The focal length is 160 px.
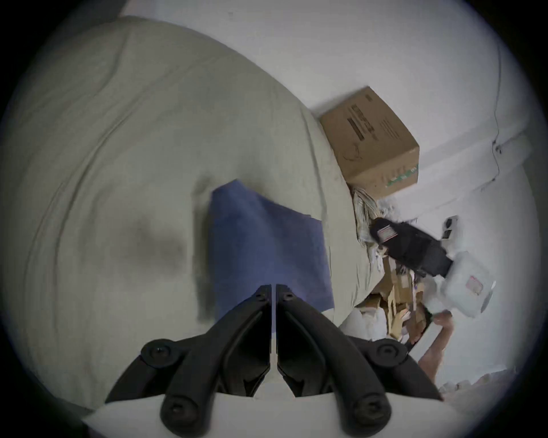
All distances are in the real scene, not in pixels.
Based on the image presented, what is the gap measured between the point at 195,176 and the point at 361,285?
0.607 m

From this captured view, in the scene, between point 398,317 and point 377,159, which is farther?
point 398,317

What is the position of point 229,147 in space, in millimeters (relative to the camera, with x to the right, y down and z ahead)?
(-77, -126, 257)

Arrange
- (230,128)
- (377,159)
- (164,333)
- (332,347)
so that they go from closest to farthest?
(332,347) → (164,333) → (230,128) → (377,159)

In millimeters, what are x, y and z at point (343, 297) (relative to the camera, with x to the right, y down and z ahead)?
(186, 210, 380)

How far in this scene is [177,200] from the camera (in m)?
0.164

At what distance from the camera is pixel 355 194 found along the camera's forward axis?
0.817 metres

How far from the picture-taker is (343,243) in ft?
1.588

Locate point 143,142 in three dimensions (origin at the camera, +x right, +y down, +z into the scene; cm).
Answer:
(-16.5, -9.9, 14.6)

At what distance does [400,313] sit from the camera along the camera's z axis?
1.283 meters

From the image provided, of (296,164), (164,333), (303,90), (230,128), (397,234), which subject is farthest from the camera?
(303,90)

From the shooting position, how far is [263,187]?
0.285 metres

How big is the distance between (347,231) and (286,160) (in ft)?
1.162

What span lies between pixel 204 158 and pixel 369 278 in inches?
29.78

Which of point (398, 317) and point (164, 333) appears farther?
point (398, 317)

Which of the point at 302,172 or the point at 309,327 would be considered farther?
the point at 302,172

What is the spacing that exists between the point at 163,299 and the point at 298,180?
36.7 cm

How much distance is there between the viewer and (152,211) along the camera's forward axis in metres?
0.140

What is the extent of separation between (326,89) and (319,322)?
124.9 cm

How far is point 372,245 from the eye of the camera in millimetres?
707

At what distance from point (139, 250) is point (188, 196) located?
0.086 m

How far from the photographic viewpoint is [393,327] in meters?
1.061

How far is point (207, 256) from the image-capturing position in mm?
171
